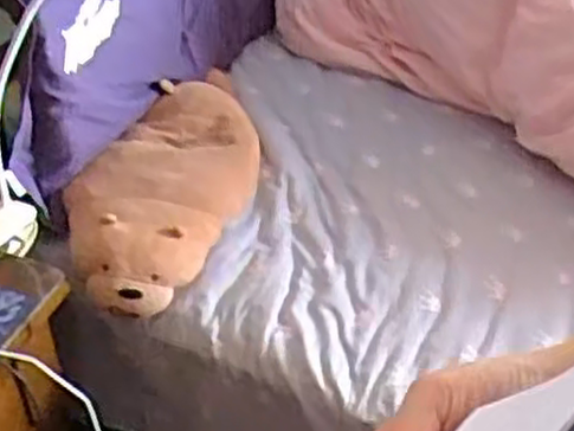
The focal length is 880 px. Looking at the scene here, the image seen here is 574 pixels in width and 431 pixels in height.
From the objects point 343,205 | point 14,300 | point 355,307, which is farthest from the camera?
point 343,205

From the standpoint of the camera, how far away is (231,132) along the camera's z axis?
1263 millimetres

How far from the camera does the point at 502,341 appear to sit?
44.16 inches

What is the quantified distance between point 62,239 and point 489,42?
2.339 feet

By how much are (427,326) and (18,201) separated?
0.538 meters

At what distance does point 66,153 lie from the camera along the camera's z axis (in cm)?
119.2

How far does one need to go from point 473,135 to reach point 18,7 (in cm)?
68.9

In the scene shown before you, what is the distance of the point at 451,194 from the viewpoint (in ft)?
4.245

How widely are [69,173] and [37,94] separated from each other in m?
0.126

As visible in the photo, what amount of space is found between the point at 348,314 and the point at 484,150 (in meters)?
0.377

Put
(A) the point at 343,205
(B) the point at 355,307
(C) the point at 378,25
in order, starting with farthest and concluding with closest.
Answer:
(C) the point at 378,25 > (A) the point at 343,205 > (B) the point at 355,307

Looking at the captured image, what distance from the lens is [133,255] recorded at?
1102 mm

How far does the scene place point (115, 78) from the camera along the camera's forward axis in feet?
3.993

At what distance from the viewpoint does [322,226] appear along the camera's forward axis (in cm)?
123.3

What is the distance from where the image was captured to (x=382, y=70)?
4.751 ft

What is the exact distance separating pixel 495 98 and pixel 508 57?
7.4 centimetres

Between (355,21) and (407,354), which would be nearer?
(407,354)

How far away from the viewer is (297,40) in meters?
1.481

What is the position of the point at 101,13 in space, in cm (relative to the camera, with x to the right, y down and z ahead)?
(-24.0, -26.3, 115.5)

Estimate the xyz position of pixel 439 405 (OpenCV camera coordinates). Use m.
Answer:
(0.062, 0.077, 0.357)

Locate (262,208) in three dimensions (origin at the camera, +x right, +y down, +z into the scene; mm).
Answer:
(-33, -10, 1233)

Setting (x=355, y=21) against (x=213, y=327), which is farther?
(x=355, y=21)

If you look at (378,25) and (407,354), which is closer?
(407,354)
